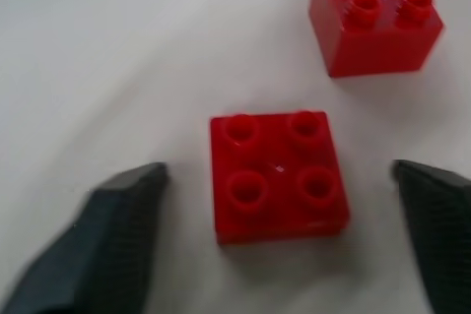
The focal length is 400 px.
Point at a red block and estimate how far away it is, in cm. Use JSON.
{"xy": [276, 176], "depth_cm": 9.3}
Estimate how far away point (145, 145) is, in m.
0.104
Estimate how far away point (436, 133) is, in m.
0.112
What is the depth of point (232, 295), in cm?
8.9
